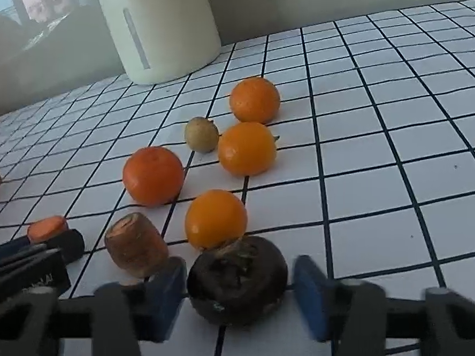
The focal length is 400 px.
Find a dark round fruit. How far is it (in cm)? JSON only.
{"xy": [237, 280], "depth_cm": 13.2}
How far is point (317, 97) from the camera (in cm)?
32.9
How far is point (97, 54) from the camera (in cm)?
61.4
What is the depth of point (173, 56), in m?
0.463
